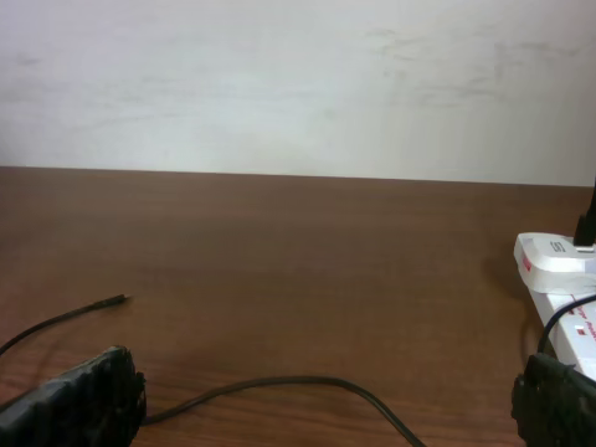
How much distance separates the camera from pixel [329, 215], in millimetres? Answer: around 524 millimetres
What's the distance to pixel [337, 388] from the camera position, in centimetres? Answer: around 29.1 centimetres
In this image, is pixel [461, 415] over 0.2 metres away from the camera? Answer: yes
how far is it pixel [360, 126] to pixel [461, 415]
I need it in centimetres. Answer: around 42.4 centimetres
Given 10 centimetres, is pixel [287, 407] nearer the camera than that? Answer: no
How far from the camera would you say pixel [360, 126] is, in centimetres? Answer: around 58.7 centimetres
